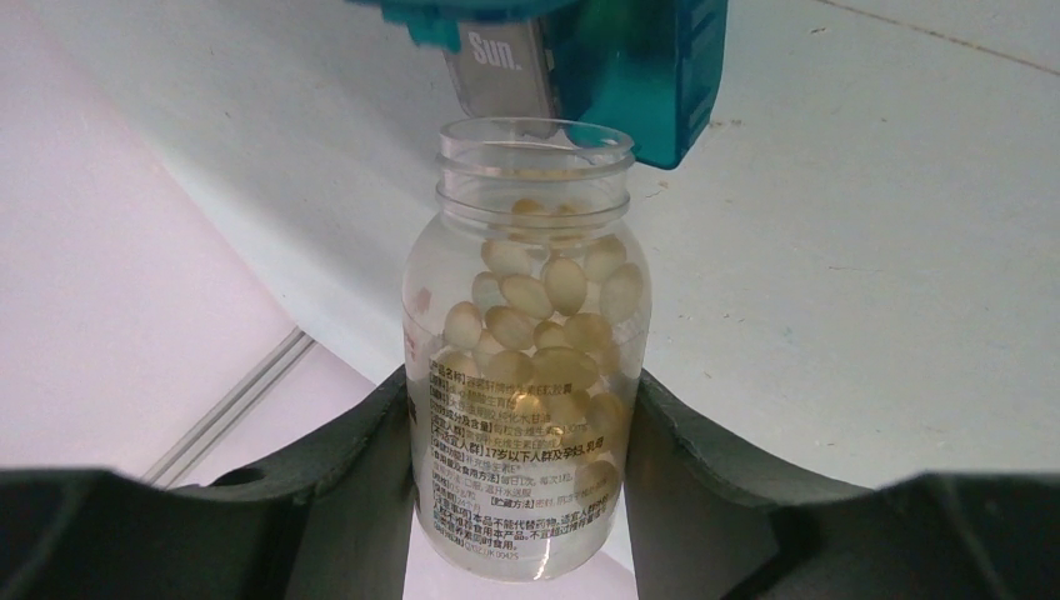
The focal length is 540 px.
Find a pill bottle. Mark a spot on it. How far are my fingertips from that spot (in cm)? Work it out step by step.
Where the fingertips would meet: pixel (527, 369), depth ~ 14.9 cm
Pill bottle: pixel (528, 286), depth ~ 8.8 cm
Ahead = object depth - fingertip depth = 8.8 - 14.9 = -6.1 cm
Right of the fingertips ~ 0.1 cm
Down from the fingertips ~ -2.1 cm
Distance = sqrt(ahead**2 + right**2 + down**2) = sqrt((-6.1)**2 + 0.1**2 + (-2.1)**2) = 6.5 cm
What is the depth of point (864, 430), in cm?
16.9
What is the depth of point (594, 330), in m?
0.092
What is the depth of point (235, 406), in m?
0.799
